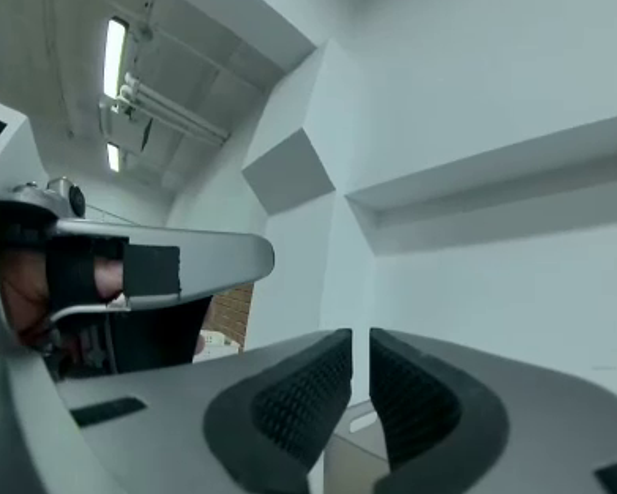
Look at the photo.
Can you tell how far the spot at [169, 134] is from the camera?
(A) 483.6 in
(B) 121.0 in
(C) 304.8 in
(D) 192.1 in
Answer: (B)
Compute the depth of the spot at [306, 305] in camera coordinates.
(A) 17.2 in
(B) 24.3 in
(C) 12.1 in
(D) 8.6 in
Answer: (B)
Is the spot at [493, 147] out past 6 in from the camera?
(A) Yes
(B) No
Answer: (A)
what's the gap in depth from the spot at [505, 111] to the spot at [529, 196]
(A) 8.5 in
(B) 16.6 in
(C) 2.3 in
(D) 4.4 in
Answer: (C)
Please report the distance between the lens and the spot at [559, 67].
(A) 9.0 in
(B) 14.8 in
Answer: (A)
